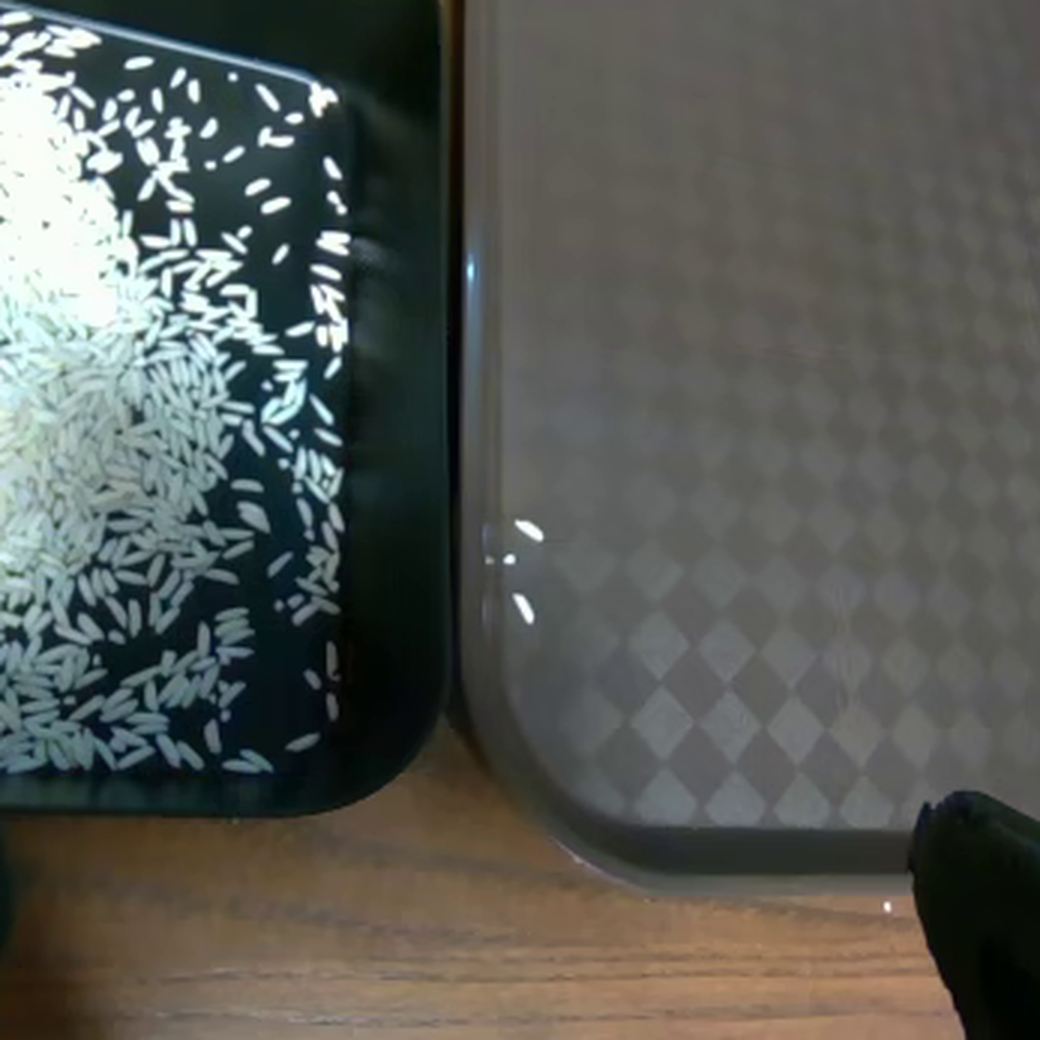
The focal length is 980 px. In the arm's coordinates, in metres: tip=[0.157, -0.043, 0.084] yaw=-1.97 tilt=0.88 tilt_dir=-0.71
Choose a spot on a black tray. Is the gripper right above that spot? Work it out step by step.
Black tray: pixel (280, 19)
Spot straight below the gripper: (268, 860)
Error right in the picture ≈ -0.014 m
Error up in the picture ≈ 0.188 m
Picture right, in the arm's axes = (cos(yaw), sin(yaw)) = (cos(-1.97), sin(-1.97)) = (-0.389, -0.921)
Picture up, in the arm's axes = (-sin(yaw), cos(yaw)) = (0.921, -0.389)
Move = error right × picture right + error up × picture up = -0.014 × (-0.389, -0.921) + 0.188 × (0.921, -0.389) = (0.179, -0.060) m
Goal = tip + move = (0.157, -0.043) + (0.179, -0.060) = (0.336, -0.103) m
Length of the move = √(0.179² + (-0.060)²) = 0.189 m
Lined up (within 0.02 m)? 0.189 ≥ 0.02, so no
